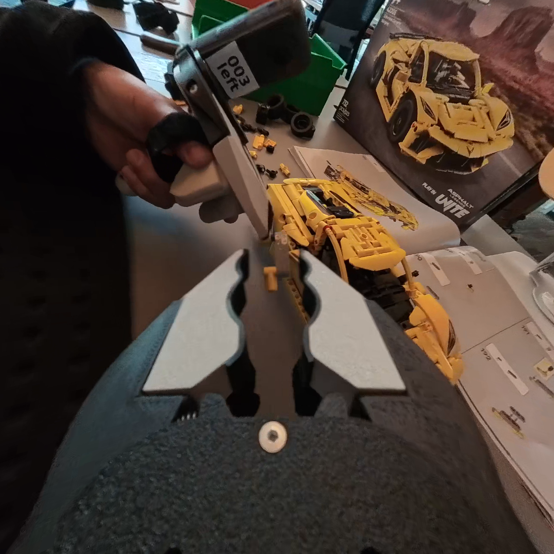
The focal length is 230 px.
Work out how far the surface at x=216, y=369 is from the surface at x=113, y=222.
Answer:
20.8 cm
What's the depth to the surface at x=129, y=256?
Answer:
21.4 cm
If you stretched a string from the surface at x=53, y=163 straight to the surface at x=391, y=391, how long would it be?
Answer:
31.0 cm
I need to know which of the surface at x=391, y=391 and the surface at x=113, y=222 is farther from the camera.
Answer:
The surface at x=113, y=222
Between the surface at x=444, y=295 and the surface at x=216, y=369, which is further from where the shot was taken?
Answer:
The surface at x=444, y=295
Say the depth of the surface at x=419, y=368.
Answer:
6.8 cm
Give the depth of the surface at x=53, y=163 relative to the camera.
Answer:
21.3 cm
